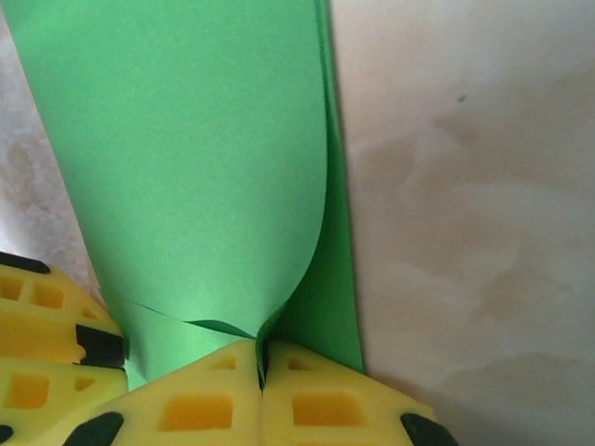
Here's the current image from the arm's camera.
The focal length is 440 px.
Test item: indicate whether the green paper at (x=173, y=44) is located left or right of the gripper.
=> left
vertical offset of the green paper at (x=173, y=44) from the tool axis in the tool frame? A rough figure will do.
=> 0.06 metres up
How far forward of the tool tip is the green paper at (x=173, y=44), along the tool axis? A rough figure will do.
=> ~0.02 metres
